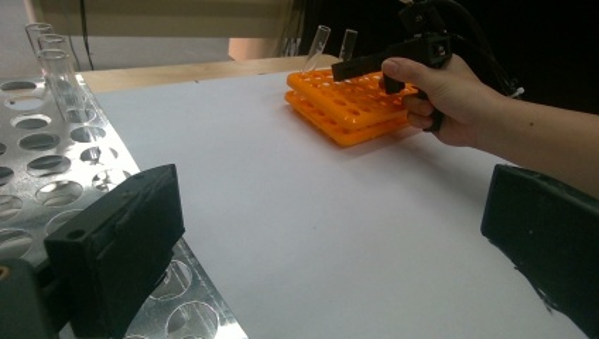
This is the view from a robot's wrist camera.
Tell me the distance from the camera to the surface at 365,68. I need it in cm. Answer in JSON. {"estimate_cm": 37.5}
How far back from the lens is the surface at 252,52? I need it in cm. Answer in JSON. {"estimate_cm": 206.6}
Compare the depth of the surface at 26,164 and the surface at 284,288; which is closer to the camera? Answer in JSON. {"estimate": "surface at 26,164"}
